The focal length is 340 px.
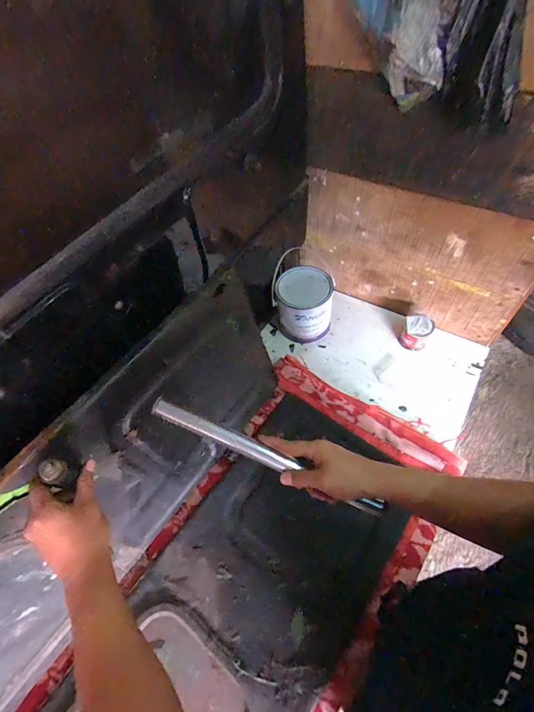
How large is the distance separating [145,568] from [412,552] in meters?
0.524

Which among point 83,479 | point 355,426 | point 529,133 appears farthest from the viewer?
point 355,426

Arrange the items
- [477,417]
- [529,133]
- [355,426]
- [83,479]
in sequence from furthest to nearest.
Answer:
1. [477,417]
2. [355,426]
3. [529,133]
4. [83,479]

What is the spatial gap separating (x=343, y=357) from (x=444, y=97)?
1.837 ft

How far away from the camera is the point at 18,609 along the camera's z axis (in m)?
0.485

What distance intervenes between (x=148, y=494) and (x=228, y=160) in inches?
29.76

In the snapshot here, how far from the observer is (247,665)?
55.9 cm

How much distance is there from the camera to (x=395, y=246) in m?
0.794

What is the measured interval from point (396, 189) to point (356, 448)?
0.564 meters

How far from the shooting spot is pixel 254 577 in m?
0.640

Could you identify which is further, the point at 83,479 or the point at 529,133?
the point at 529,133

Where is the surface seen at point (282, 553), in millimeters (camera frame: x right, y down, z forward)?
(31, 387, 663)

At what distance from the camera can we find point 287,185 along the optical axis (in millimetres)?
817

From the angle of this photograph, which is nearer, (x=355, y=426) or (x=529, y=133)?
(x=529, y=133)

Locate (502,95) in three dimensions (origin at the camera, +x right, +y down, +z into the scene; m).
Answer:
(0.308, -0.341, 0.442)

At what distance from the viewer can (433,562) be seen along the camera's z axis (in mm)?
630

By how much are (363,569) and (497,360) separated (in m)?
1.260

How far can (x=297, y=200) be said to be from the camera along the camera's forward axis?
33.10 inches

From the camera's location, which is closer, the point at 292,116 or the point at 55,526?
the point at 55,526

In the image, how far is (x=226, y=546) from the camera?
663 millimetres

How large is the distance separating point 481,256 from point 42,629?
103.5 centimetres

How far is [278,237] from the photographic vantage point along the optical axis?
945 millimetres

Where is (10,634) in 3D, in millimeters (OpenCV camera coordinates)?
(-372, 404, 491)
